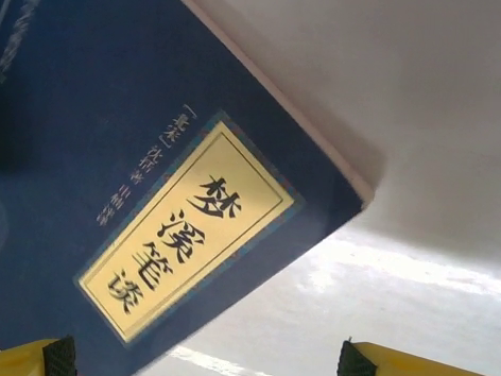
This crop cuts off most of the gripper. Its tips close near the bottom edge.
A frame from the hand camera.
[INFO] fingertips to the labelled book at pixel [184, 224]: 8 mm to the left / 6 mm up / 54 mm forward
